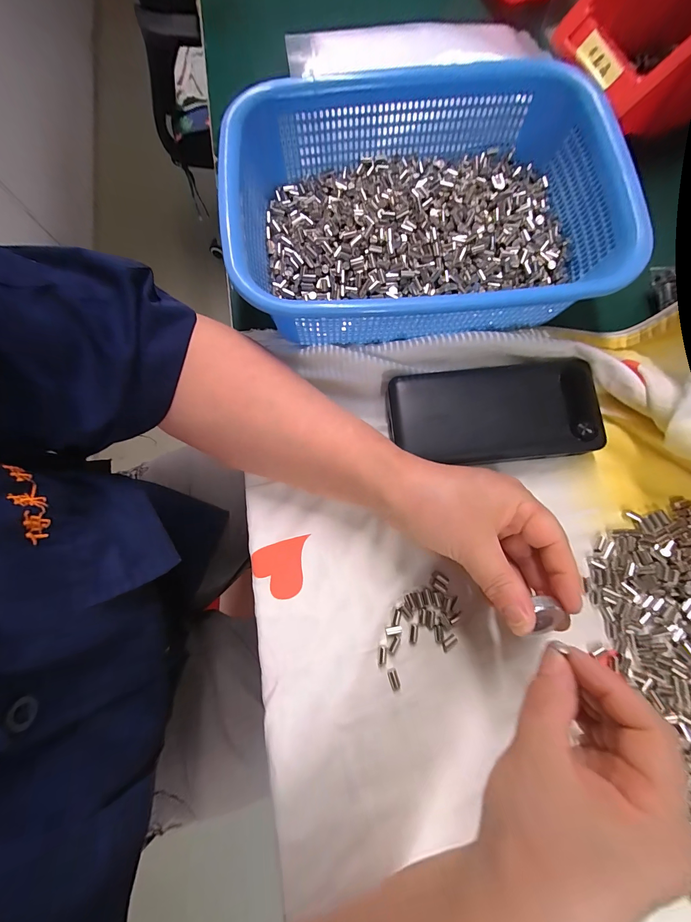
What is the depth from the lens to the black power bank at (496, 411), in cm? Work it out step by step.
Opposite edges: (388, 425), (599, 402)
Actual size across the view ≈ 16.5 cm
Apparent size = √((599 - 388)² + (425 - 402)²) = 212 px
Focal length ≈ 330 px
Depth = focal length · actual size / apparent size = 330 · 16.5 / 212 = 25.7 cm
